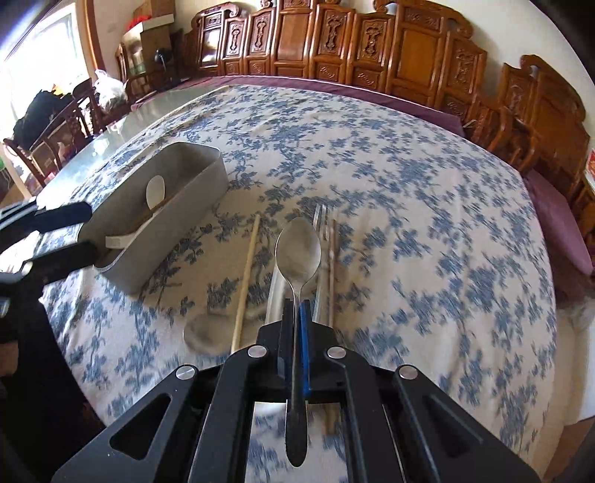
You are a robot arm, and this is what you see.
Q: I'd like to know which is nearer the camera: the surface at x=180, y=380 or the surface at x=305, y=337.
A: the surface at x=180, y=380
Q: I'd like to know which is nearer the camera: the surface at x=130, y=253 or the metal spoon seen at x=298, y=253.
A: the metal spoon seen at x=298, y=253
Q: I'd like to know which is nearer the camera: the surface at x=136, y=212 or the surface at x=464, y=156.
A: the surface at x=136, y=212
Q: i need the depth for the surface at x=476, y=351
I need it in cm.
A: 16.6 centimetres
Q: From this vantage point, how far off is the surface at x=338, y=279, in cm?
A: 22.0 centimetres
